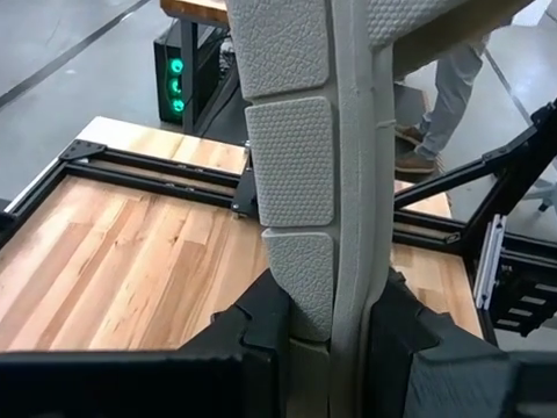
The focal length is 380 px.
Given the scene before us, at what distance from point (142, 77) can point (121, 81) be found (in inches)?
5.88

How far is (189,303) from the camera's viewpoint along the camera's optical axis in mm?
530

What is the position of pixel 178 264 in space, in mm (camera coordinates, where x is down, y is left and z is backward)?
(84, 152, -575)

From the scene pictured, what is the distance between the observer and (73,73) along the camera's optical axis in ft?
8.412

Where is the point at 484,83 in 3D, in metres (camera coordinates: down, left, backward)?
(-1.098, -1.799, -3.213)

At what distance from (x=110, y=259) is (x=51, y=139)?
184.0 cm

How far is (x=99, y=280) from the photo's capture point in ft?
1.760

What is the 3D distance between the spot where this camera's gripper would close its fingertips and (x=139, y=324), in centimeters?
45.5

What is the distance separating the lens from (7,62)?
2.560 meters

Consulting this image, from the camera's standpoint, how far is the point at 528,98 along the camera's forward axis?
3090mm

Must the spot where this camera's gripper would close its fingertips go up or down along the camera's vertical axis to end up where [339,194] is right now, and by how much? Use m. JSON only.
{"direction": "up", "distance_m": 0.023}

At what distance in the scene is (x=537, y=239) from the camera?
68.7cm

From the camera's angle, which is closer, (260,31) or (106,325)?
(260,31)

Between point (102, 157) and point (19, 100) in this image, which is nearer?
point (102, 157)

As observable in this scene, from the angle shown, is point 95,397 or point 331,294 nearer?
point 95,397

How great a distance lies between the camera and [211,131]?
2.060 meters

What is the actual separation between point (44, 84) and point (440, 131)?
2455 mm

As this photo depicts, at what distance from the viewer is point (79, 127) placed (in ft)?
7.090

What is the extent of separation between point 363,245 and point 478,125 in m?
2.996

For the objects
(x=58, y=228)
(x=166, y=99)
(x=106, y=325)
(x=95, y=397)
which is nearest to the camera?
(x=95, y=397)

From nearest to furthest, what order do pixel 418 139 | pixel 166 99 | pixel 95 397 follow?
1. pixel 95 397
2. pixel 166 99
3. pixel 418 139

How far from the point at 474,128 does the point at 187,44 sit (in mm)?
2037

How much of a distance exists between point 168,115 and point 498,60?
10.811 feet

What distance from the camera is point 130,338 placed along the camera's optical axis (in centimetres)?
48.3

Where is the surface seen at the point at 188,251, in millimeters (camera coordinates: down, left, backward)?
(67, 141, -596)

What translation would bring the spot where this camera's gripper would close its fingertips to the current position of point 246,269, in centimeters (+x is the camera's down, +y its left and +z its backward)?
(7.5, 6.2, -47.6)

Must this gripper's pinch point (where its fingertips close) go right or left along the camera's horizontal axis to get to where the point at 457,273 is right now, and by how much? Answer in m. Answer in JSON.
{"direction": "right", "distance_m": 0.297}
